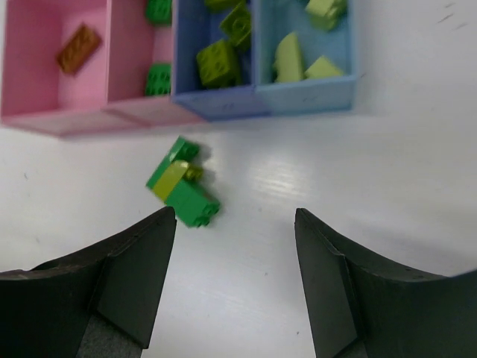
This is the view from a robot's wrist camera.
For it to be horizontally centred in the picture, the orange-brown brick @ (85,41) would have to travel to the right.
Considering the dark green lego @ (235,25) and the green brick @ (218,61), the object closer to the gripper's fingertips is the green brick.
